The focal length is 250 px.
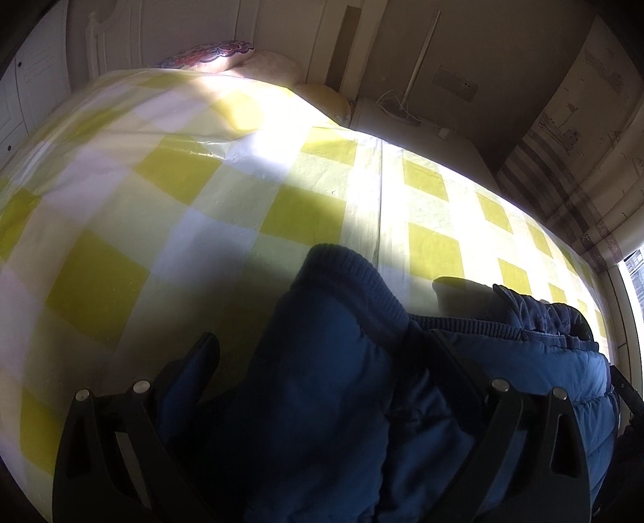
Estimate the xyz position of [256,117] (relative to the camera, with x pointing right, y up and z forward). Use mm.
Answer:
(-69, 158, 226)

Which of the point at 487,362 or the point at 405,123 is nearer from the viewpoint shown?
the point at 487,362

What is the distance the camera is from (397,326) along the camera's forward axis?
11.5 centimetres

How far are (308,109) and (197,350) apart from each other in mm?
311

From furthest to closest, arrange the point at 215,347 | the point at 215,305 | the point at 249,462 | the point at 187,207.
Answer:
the point at 187,207
the point at 215,305
the point at 215,347
the point at 249,462

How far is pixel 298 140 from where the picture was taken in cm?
24.6

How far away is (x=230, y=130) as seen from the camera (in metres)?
0.203

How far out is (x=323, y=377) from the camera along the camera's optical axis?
93 mm

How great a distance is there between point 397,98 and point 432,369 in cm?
96.1

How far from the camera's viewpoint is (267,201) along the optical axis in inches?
7.48

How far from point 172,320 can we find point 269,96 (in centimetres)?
27.2

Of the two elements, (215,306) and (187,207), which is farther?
(187,207)

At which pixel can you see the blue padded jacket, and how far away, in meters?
[322, 402], 0.090 meters

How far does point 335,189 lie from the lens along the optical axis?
8.45 inches

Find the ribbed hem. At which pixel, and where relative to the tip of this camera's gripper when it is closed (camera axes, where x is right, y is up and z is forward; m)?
(362, 278), offset (0.019, 0.029, -0.023)

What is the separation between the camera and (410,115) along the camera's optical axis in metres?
0.732

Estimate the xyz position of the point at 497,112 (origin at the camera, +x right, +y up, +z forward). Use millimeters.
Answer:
(724, 624, 678)

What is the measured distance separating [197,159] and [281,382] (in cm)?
18.4

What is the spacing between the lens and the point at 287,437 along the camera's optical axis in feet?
0.249
